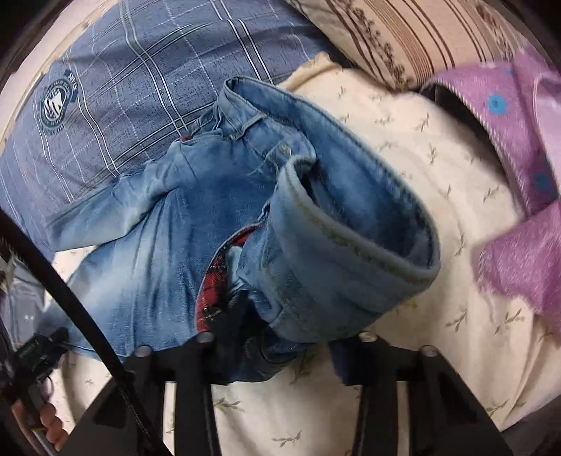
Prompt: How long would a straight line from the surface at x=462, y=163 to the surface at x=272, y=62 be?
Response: About 25.8 cm

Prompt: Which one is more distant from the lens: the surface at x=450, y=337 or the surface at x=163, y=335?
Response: The surface at x=163, y=335

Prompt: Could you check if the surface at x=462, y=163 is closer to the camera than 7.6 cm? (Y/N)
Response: N

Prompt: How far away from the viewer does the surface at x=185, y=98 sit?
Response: About 23.3 cm

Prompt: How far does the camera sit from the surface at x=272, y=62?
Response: About 21.8 cm

